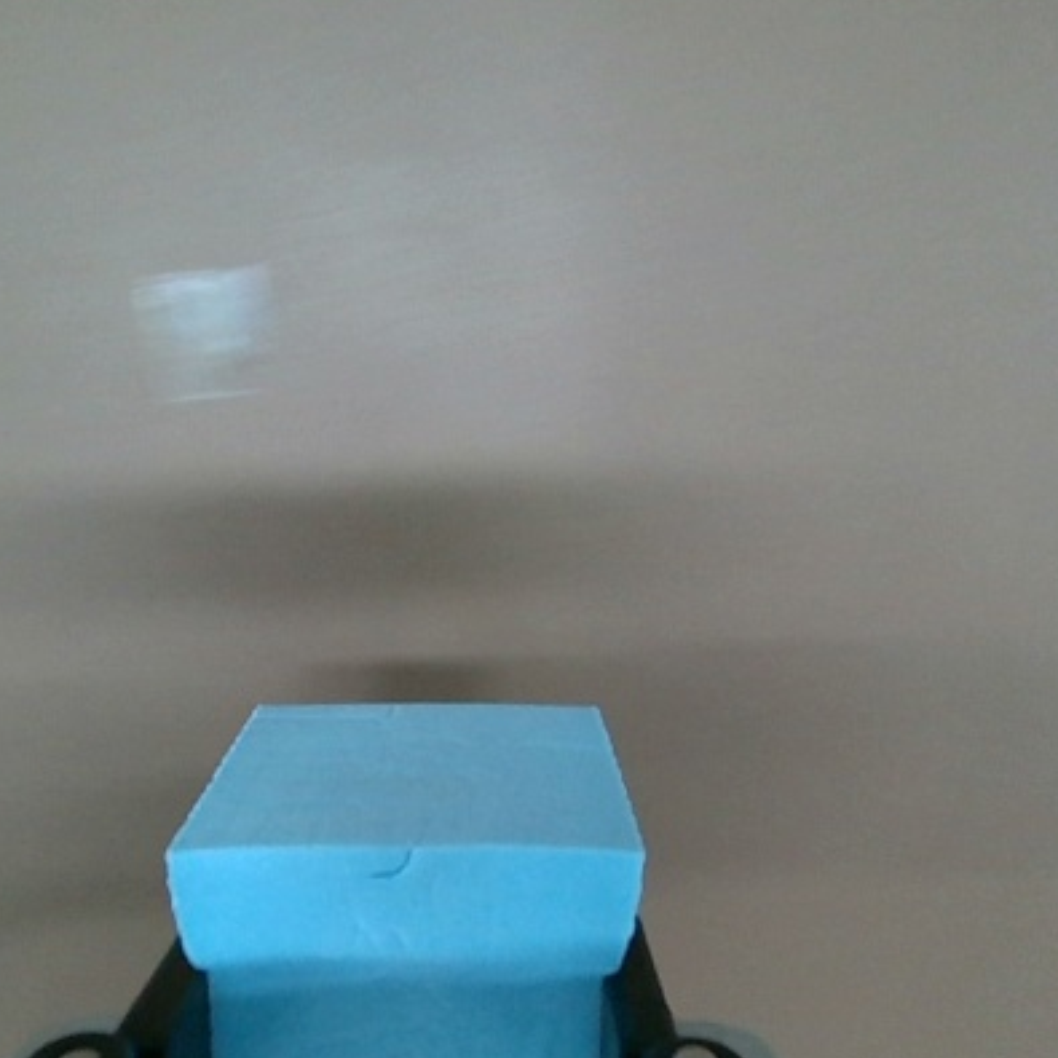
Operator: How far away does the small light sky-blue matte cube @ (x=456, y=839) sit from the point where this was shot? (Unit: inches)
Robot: 5.3
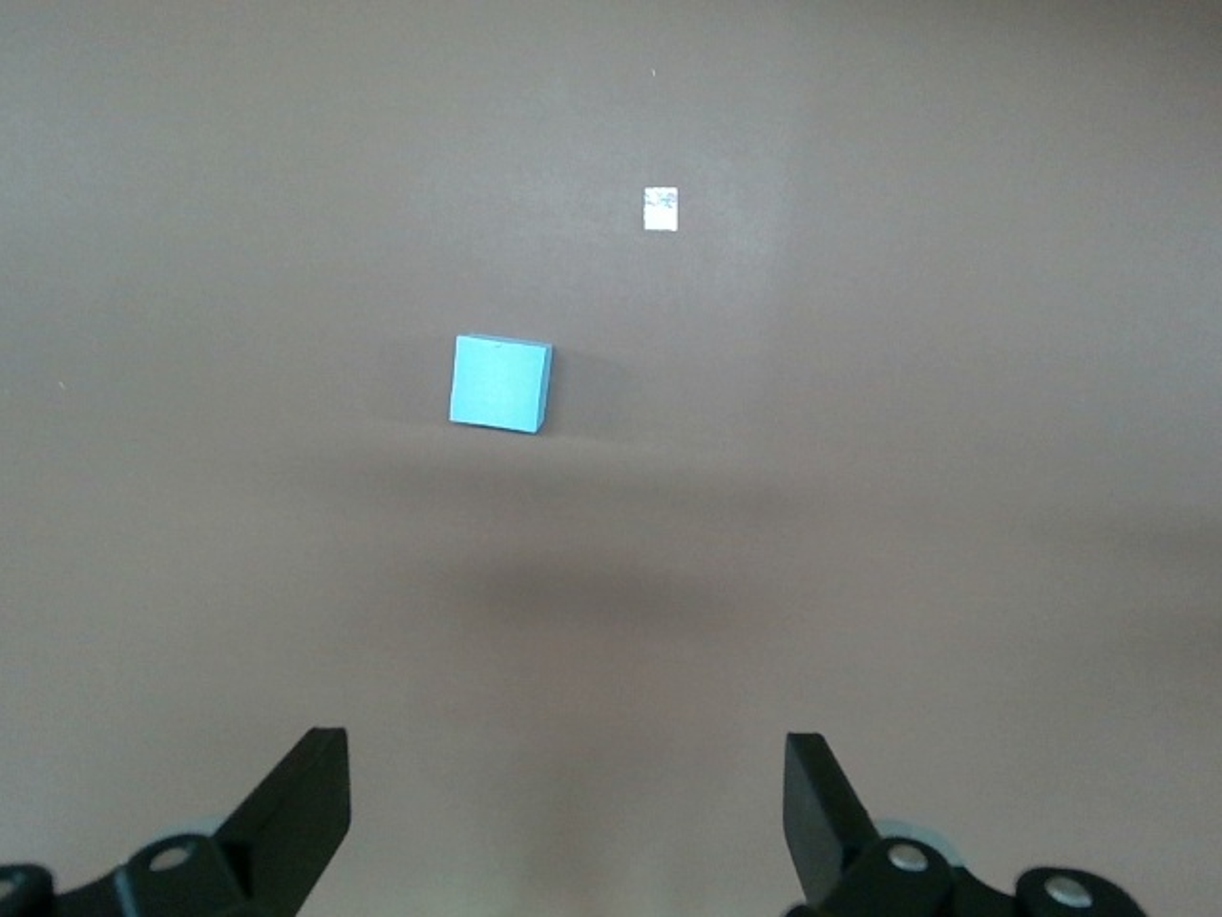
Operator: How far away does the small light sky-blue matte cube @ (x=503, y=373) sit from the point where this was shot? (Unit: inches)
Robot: 20.3
